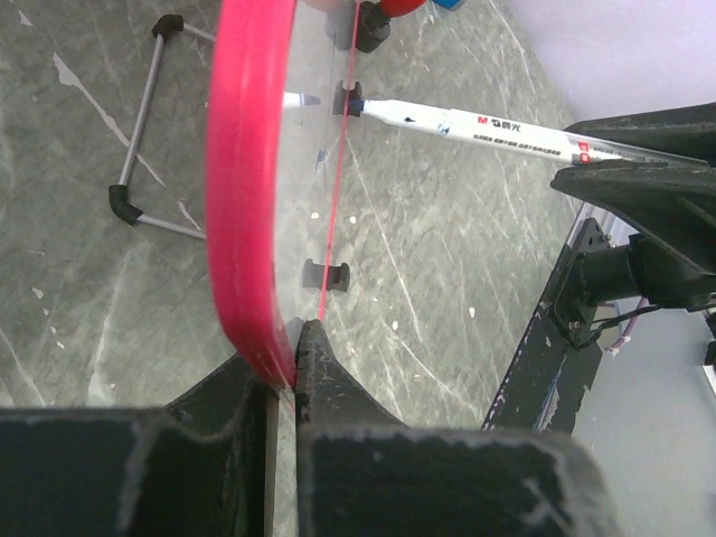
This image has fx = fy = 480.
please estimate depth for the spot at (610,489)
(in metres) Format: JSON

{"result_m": 0.571}

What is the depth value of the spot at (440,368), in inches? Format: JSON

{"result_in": 16.7}

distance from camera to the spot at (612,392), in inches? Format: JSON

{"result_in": 24.4}

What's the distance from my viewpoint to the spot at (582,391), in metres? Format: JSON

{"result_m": 0.568}

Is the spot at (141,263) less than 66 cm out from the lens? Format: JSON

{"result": true}

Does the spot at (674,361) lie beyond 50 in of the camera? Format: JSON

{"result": false}

